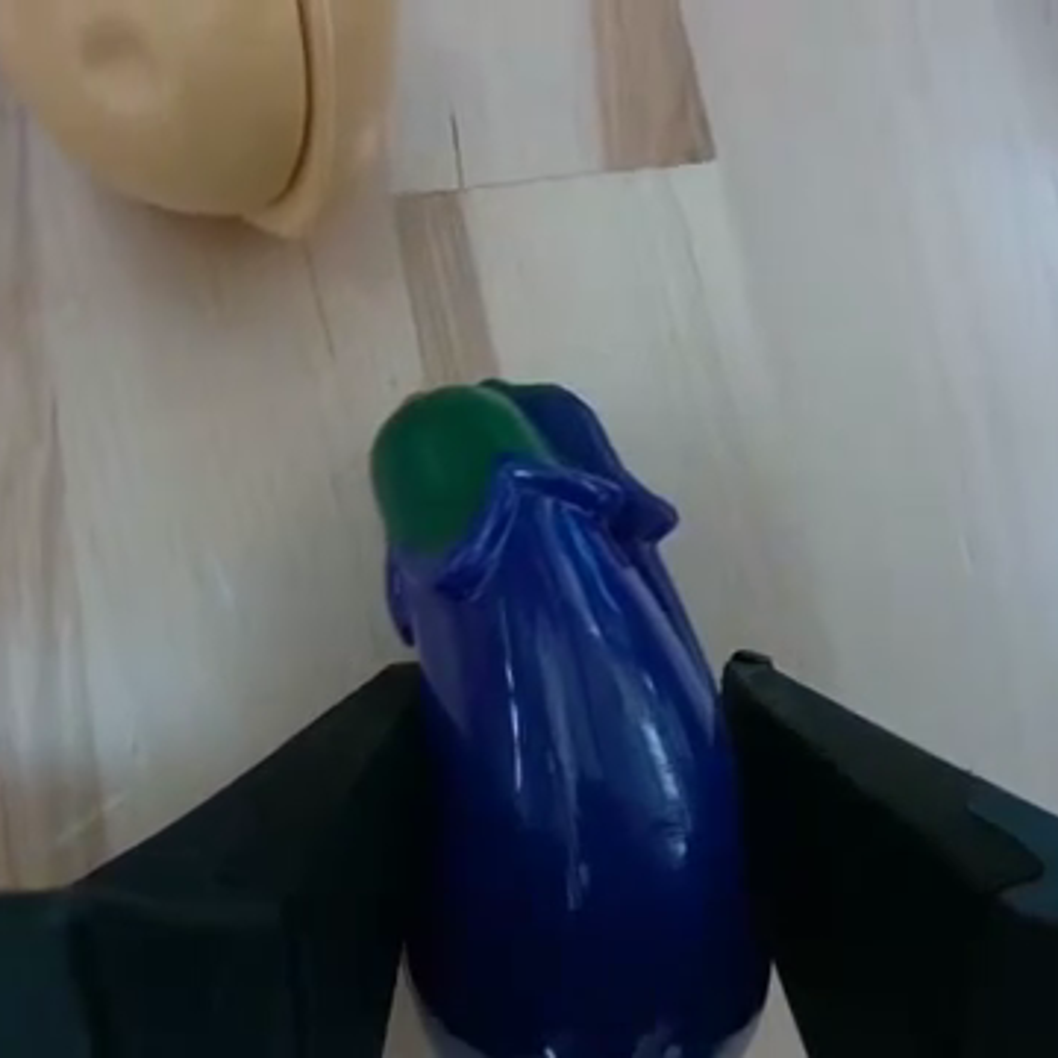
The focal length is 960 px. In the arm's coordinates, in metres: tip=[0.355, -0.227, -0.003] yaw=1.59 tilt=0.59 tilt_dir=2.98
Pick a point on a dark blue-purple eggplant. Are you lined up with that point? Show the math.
Dark blue-purple eggplant: pixel (562, 747)
Going straight down, the gripper lands at: (565, 704)
Gap right in the picture ≈ -0.006 m
Gap up in the picture ≈ -0.005 m
Picture right, in the arm's axes = (cos(yaw), sin(yaw)) = (cos(1.59), sin(1.59)) = (-0.019, 1.000)
Picture up, in the arm's axes = (-sin(yaw), cos(yaw)) = (-1.000, -0.019)
Move = gap right × picture right + gap up × picture up = -0.006 × (-0.019, 1.000) + (-0.005) × (-1.000, -0.019) = (0.005, -0.006) m
Target = tip + move = (0.355, -0.227) + (0.005, -0.006) = (0.360, -0.233) m
Length of the move = √(0.005² + (-0.006)²) = 0.008 m
Lined up (within 0.02 m)? 0.008 < 0.02, so yes
